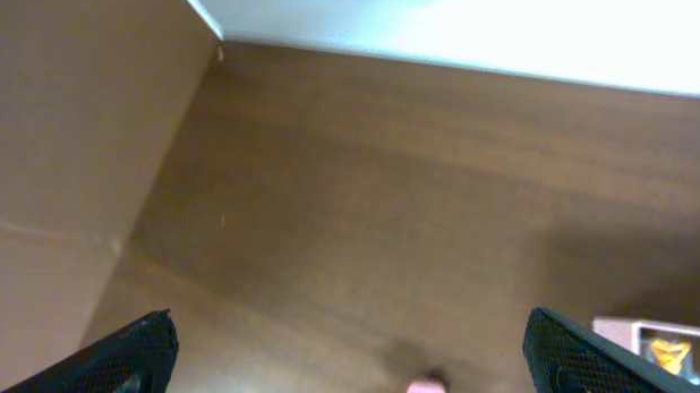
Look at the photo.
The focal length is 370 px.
How much distance lies between the surface at (417, 144) and the surface at (229, 103), point to point in meters? Format: JSON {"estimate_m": 0.341}
ok so the surface at (152, 255) and the surface at (365, 276), which one is further away from the camera in this shot
Format: JSON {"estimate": "surface at (152, 255)"}
What's the as-the-crow-flies distance from the surface at (221, 41) to the surface at (103, 92) in meters? Format: JSON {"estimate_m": 0.243}
For this image, determine the depth of the surface at (229, 103). [meters] Format: JSON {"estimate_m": 0.642}
From where this photo was taken, how far away is the surface at (417, 144) in meters? Format: JSON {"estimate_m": 0.517}
how much deeper in the frame is the surface at (221, 41) than the surface at (103, 92)
[meters] Format: JSON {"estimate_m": 0.161}
In this picture, how far from the camera is the surface at (61, 365) in meters? Format: JSON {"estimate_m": 0.065}
